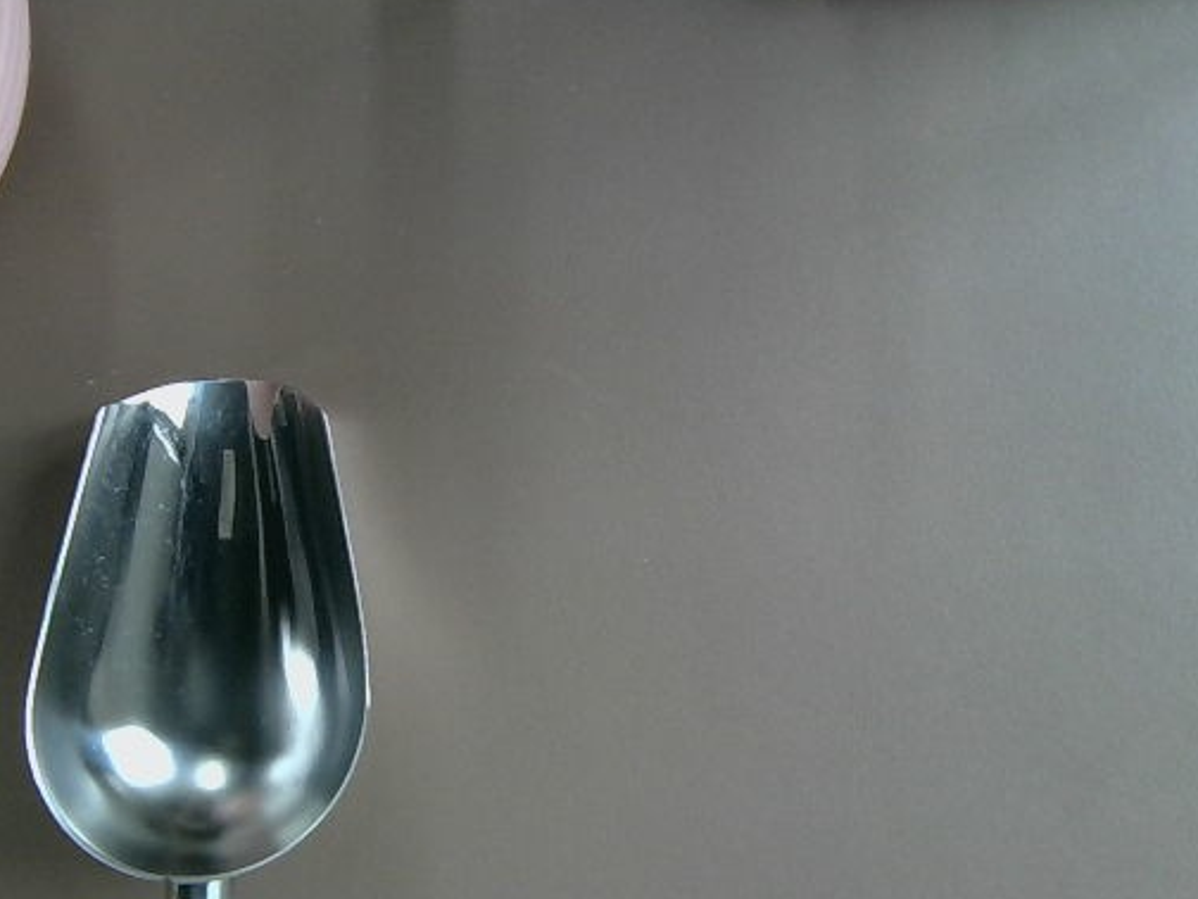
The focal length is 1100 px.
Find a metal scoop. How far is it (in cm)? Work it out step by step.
Pixel: (198, 669)
Edges: (29, 697), (350, 765)
Size in the image = √((350 - 29)² + (765 - 697)²) = 328 px
Actual size ≈ 9.4 cm
Distance = focal length · actual size / size in the image = 1100 · 9.4 / 328 = 31.5 cm
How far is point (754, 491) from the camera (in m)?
0.344
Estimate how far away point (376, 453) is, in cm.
34.8
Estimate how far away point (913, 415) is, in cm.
34.3
